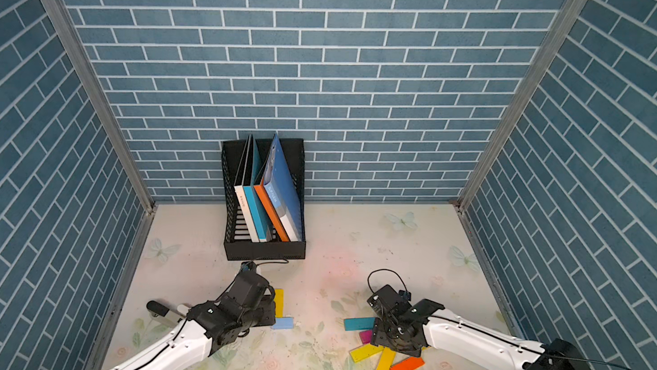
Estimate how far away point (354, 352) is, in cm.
88.1
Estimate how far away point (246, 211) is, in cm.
91.2
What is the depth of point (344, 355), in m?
0.88
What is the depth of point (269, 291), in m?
0.66
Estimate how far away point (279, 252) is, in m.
1.04
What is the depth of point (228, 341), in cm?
59.6
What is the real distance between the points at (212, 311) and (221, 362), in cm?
34.1
